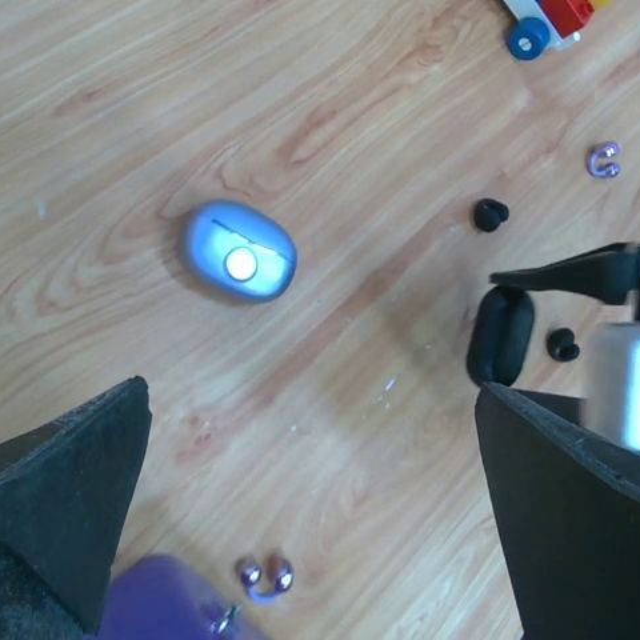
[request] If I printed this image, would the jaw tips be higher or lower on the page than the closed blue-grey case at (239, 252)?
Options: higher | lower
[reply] lower
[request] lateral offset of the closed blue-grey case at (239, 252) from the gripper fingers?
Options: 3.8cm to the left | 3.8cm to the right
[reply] 3.8cm to the left
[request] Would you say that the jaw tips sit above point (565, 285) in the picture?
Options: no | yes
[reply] no
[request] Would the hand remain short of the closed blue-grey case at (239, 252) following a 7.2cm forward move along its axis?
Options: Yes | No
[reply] Yes
